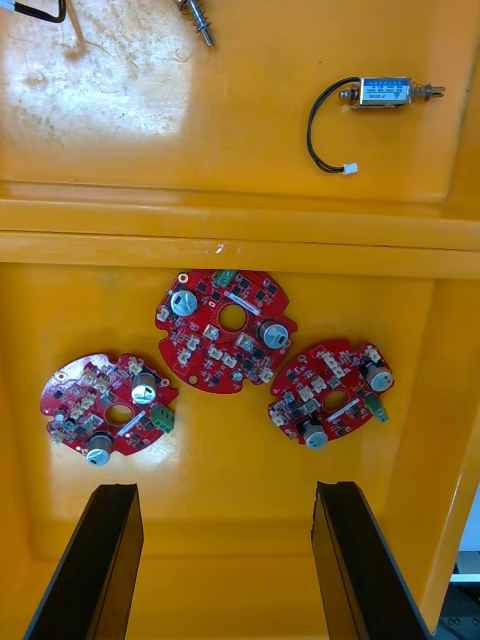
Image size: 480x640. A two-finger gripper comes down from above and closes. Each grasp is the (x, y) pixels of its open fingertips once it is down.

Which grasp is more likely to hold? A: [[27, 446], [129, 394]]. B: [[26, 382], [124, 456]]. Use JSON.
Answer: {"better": "B", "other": "finger_hits_object"}

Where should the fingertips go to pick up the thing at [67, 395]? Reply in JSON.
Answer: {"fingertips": [[108, 334], [175, 431]]}

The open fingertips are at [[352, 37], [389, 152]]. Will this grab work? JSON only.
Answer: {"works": true}

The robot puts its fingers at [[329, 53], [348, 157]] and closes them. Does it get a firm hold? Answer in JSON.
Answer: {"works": false, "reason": "slips"}

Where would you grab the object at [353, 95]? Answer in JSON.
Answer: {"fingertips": [[369, 128], [375, 61]]}

